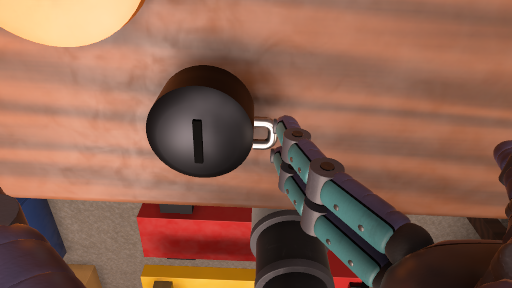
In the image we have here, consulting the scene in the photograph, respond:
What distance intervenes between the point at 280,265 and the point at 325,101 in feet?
1.012

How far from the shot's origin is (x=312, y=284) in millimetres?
524

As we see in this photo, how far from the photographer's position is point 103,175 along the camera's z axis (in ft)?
1.295

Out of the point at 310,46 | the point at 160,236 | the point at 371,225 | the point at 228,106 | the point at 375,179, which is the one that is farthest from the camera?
the point at 160,236

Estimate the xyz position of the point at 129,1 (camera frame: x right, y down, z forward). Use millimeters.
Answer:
(-101, -113, 271)

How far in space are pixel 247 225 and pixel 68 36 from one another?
1061mm

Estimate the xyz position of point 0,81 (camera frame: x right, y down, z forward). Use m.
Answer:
(-0.249, -0.061, 0.333)

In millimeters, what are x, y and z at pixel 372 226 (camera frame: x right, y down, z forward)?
(32, 23, 95)

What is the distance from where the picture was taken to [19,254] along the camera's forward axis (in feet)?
0.150

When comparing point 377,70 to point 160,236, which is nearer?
point 377,70

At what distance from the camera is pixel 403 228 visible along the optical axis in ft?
0.296

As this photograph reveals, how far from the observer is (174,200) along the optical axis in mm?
414

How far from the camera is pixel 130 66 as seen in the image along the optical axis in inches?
12.73

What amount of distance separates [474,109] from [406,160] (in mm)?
83

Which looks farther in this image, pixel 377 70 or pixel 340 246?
pixel 377 70

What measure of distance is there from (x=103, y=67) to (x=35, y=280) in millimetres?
318

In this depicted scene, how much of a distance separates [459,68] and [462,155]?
10.5cm

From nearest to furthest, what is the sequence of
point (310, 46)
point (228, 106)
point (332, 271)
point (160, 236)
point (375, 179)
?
point (228, 106) < point (310, 46) < point (375, 179) < point (332, 271) < point (160, 236)

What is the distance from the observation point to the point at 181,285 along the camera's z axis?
1.139 metres

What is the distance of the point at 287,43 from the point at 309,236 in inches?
15.16

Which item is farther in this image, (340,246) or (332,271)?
(332,271)

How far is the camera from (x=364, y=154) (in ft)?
1.229

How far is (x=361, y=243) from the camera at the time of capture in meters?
0.105
